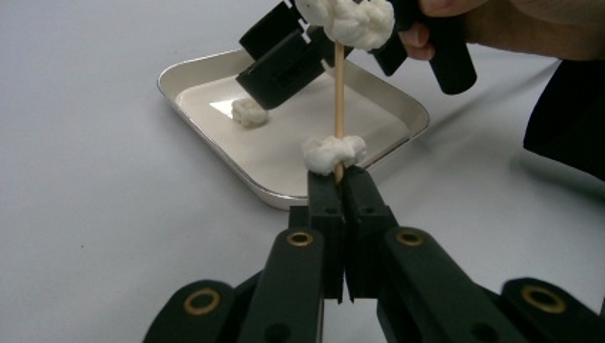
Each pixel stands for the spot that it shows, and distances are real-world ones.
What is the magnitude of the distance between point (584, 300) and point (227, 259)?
17.3 cm

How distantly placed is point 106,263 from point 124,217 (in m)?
0.024

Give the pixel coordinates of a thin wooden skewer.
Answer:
(340, 93)

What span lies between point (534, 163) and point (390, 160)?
0.116m

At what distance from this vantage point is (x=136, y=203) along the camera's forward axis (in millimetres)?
152

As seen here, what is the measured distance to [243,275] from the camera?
0.134m

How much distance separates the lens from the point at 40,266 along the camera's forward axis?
0.124 meters

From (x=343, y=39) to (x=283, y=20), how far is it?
12.1 cm

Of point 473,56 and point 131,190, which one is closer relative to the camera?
point 131,190

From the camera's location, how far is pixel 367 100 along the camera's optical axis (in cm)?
25.2

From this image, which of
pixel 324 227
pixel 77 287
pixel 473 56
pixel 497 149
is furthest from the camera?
pixel 473 56

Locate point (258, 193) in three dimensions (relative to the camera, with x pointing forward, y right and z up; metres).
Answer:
(0.155, -0.021, -0.011)

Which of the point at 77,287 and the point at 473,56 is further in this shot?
the point at 473,56

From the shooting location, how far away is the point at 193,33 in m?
0.299

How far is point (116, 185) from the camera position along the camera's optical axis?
15.8 centimetres

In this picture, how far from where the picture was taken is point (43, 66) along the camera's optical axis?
223 millimetres

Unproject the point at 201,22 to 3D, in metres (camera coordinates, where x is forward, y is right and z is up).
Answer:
(0.324, -0.105, 0.157)

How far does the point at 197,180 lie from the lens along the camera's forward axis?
0.168 meters
